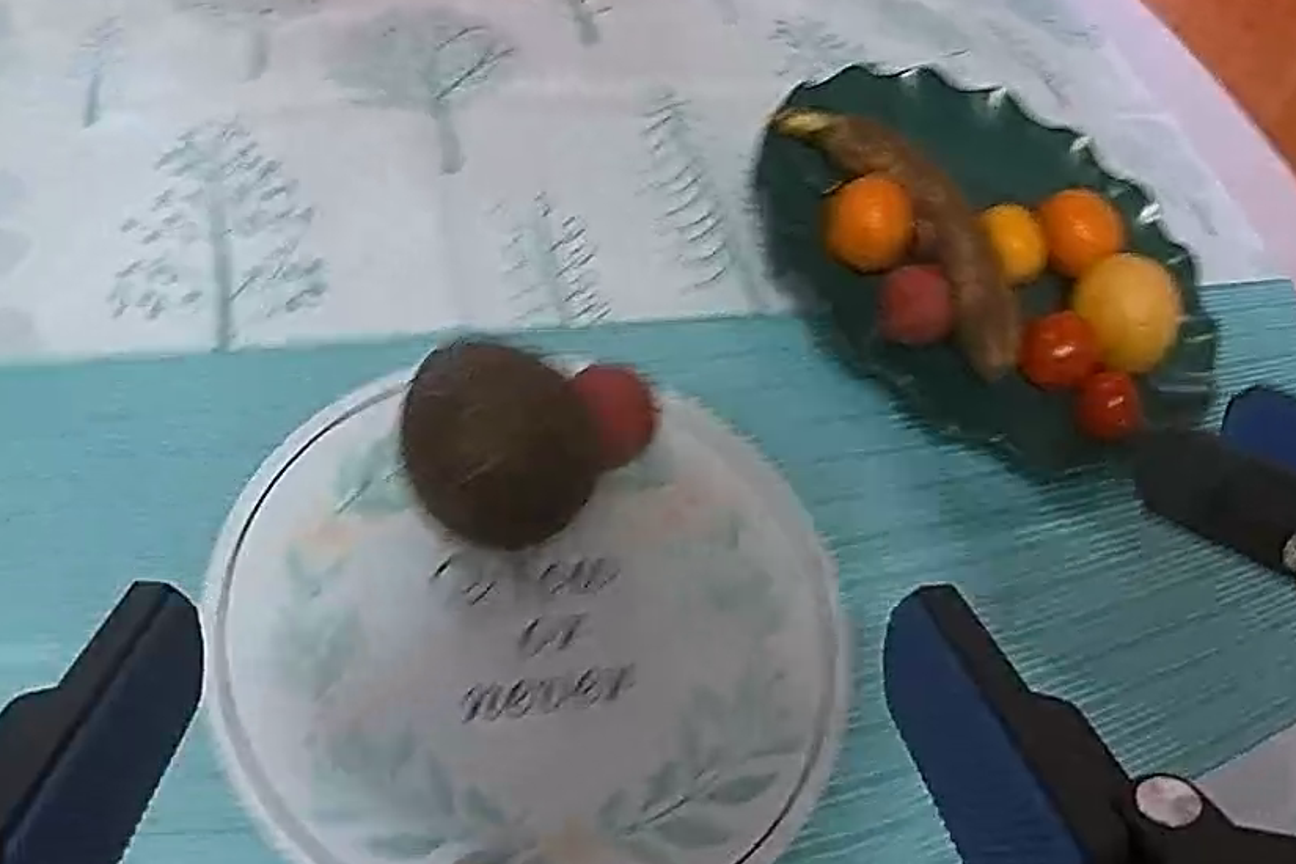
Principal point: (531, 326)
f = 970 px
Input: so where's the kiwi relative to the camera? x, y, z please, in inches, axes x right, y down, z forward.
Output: (-0.4, 1.1, 10.5)
